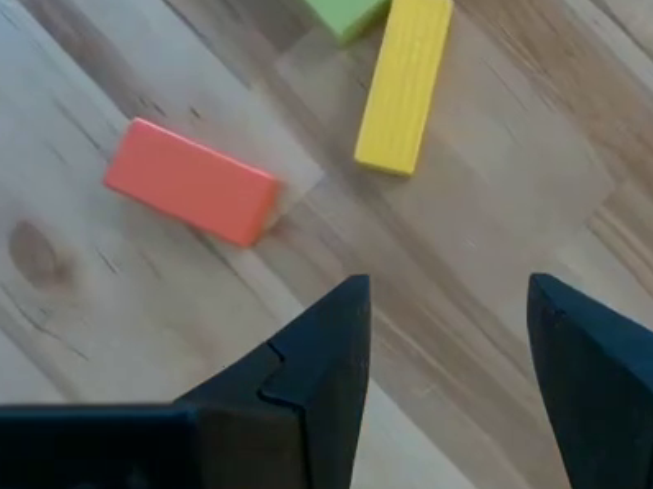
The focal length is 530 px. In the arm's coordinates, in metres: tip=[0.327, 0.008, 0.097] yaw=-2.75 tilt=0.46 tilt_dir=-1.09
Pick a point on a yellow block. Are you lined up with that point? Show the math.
Yellow block: at (419, 17)
Going straight down, the gripper lands at: (442, 276)
Offset right in the image ≈ -0.008 m
Offset up in the image ≈ 0.104 m
Image right, in the arm's axes = (cos(yaw), sin(yaw)) = (cos(-2.75), sin(-2.75)) = (-0.924, -0.382)
Image up, in the arm's axes = (-sin(yaw), cos(yaw)) = (0.382, -0.924)
Move = offset right × image right + offset up × image up = -0.008 × (-0.924, -0.382) + 0.104 × (0.382, -0.924) = (0.047, -0.093) m
New position = tip + move = (0.327, 0.008) + (0.047, -0.093) = (0.374, -0.085) m
Distance to move = √(0.047² + (-0.093)²) = 0.104 m
Lined up (within 0.02 m)? 0.104 ≥ 0.02, so no
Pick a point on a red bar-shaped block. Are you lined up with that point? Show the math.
Red bar-shaped block: at (168, 171)
Going straight down, the gripper lands at: (442, 276)
Offset right in the image ≈ -0.107 m
Offset up in the image ≈ 0.041 m
Image right, in the arm's axes = (cos(yaw), sin(yaw)) = (cos(-2.75), sin(-2.75)) = (-0.924, -0.382)
Image up, in the arm's axes = (-sin(yaw), cos(yaw)) = (0.382, -0.924)
Move = offset right × image right + offset up × image up = -0.107 × (-0.924, -0.382) + 0.041 × (0.382, -0.924) = (0.115, 0.003) m
New position = tip + move = (0.327, 0.008) + (0.115, 0.003) = (0.442, 0.011) m
Distance to move = √(0.115² + 0.003²) = 0.115 m
Lined up (within 0.02 m)? 0.115 ≥ 0.02, so no
